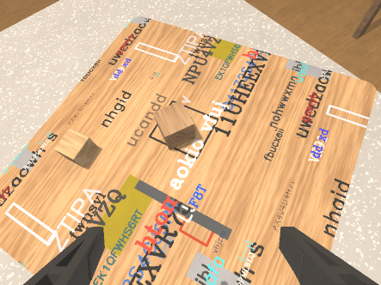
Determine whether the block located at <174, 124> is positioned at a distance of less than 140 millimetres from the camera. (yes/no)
no
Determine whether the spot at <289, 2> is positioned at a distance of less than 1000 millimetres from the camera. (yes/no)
no
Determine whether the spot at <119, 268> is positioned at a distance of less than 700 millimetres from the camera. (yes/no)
yes
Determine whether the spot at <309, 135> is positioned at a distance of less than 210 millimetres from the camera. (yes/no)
no
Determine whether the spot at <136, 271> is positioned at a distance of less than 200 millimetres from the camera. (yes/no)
no
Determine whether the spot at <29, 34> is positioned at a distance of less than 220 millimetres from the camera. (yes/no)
no
